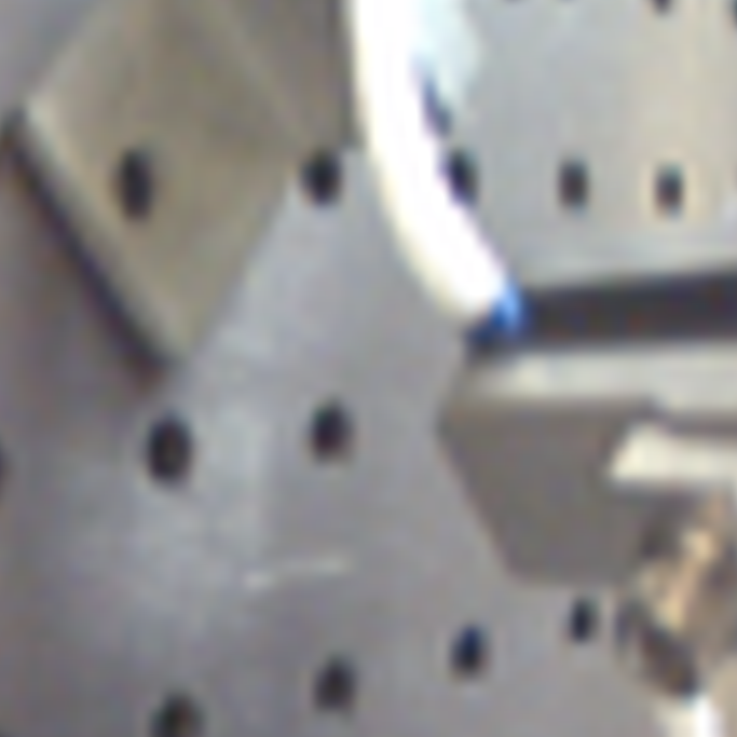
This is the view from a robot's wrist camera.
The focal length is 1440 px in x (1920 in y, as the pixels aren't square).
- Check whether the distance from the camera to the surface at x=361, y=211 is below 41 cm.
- Yes
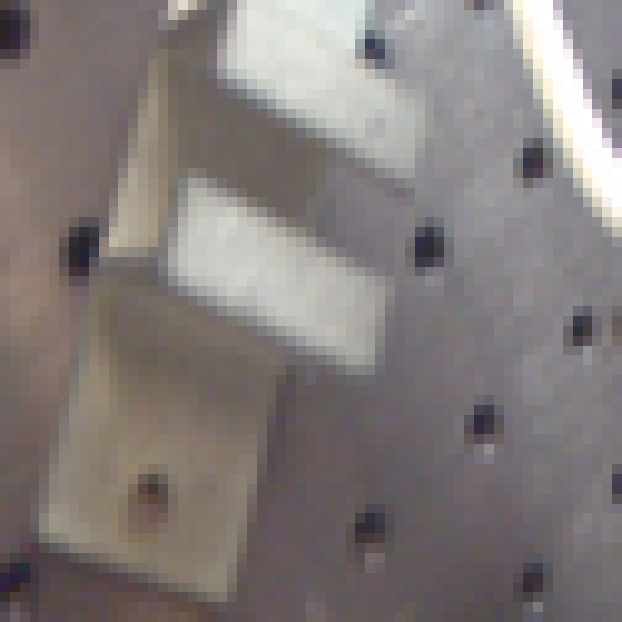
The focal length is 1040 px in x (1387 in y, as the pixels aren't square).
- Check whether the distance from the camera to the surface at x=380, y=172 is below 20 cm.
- Yes
